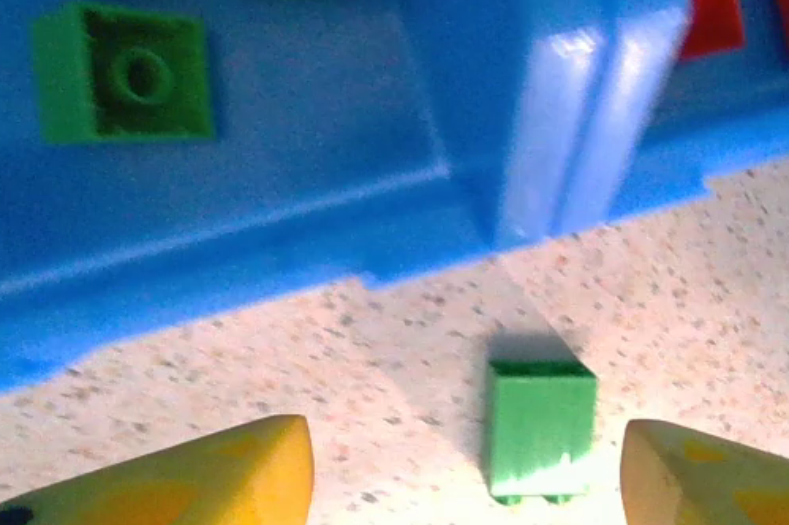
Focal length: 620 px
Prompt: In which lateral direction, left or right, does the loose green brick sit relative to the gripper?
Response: Right.

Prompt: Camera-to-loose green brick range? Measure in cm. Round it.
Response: 18 centimetres.

